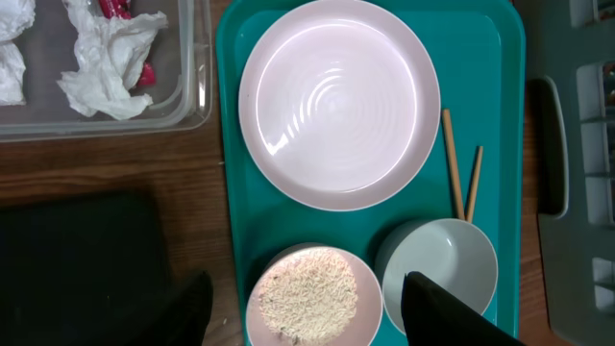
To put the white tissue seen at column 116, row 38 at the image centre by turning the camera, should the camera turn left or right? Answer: left
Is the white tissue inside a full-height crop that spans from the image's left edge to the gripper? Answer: yes
